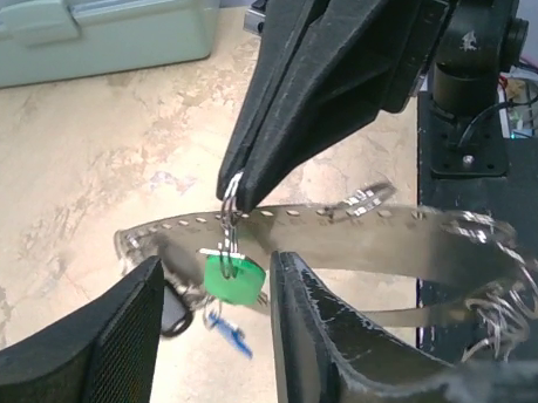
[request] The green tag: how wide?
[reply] Roughly 0.7 in
